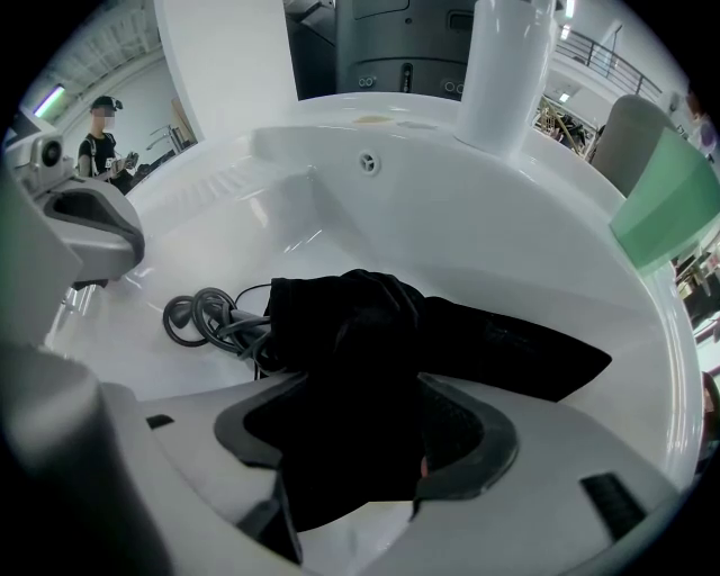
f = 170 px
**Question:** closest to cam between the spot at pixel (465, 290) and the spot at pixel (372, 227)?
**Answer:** The spot at pixel (465, 290)

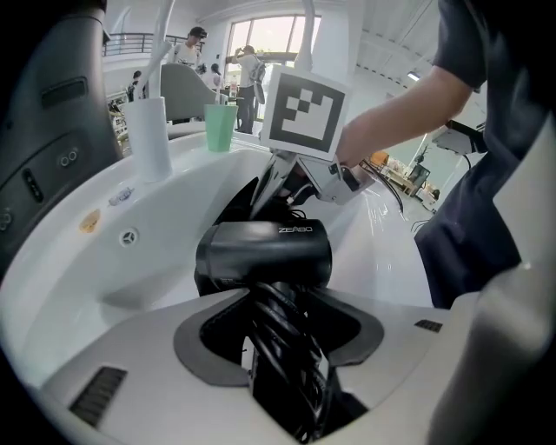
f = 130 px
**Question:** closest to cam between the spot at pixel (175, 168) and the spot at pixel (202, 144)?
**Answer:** The spot at pixel (175, 168)

